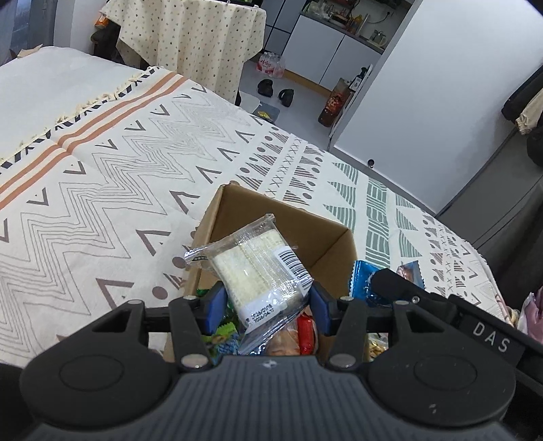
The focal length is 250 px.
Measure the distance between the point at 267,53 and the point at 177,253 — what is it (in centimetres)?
247.9

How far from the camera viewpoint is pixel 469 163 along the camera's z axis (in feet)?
3.92

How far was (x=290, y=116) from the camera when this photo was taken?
67.20 inches

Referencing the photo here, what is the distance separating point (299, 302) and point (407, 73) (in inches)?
57.09

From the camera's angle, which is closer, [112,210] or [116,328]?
[116,328]

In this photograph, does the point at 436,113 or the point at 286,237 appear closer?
the point at 286,237

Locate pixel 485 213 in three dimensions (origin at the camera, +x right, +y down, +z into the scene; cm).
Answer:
(124.0, -7.2, 104.3)

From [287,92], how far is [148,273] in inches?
73.30

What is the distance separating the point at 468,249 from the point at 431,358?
737 mm

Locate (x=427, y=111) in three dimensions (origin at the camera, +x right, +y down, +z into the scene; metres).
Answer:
(0.905, -0.657, 1.128)

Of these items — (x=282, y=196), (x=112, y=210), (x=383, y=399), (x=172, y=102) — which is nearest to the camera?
(x=383, y=399)

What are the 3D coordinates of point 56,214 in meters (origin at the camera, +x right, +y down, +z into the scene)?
(-0.283, -0.015, 0.247)

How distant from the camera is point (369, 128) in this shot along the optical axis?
1.34 m

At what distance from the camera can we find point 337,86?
1940 millimetres

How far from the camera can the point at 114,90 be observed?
1.511 feet

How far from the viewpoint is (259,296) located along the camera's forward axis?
0.13m

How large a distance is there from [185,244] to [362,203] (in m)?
0.38

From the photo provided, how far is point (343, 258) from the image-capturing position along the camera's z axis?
26.9cm

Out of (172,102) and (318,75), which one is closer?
(172,102)

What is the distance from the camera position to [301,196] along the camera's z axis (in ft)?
1.46

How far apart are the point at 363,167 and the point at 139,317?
5.240 ft

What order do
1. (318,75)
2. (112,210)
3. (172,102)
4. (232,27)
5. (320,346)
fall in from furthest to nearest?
1. (318,75)
2. (232,27)
3. (172,102)
4. (112,210)
5. (320,346)

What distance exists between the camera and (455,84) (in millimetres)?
940
